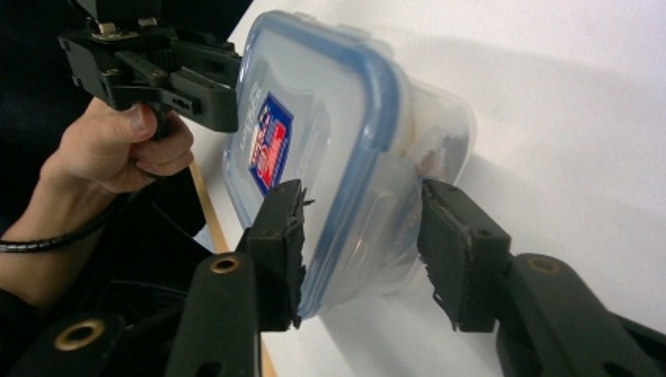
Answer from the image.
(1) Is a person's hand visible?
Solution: Yes, at the left.
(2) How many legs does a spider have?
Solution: Eight legs
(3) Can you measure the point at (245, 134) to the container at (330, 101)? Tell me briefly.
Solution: 9.2 centimeters or so.
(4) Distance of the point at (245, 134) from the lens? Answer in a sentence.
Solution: Its depth is about 18.1 centimeters.
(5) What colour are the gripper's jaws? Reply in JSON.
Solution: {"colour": "black"}
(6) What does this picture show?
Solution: Black gripper jaws are around a clear plastic box with a blue-edged lid on a white surface, while a hand holds another black gripper at the box's lid.
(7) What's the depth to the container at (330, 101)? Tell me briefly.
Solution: Roughly 10.1 centimeters.
